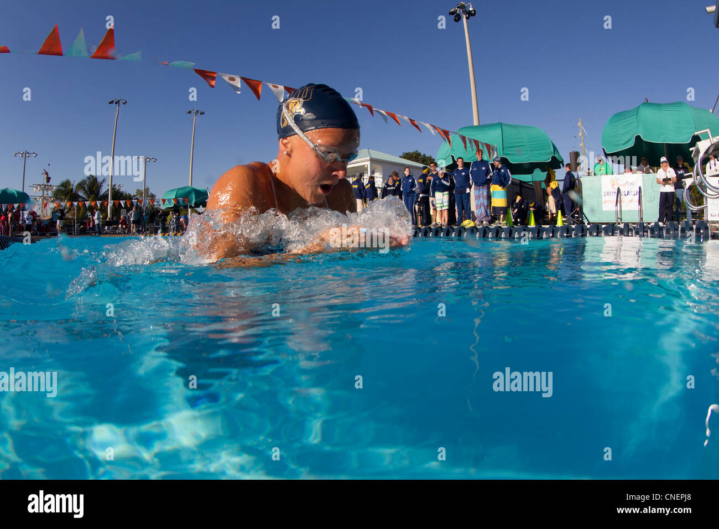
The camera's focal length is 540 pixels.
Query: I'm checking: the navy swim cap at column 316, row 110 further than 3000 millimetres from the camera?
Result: Nope
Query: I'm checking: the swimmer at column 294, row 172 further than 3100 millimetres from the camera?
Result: Nope
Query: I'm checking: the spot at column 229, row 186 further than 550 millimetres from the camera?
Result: Yep
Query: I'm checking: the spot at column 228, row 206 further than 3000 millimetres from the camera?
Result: Nope
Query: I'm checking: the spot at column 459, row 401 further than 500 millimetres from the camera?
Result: Yep
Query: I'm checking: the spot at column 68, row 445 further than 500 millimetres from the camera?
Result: Yep
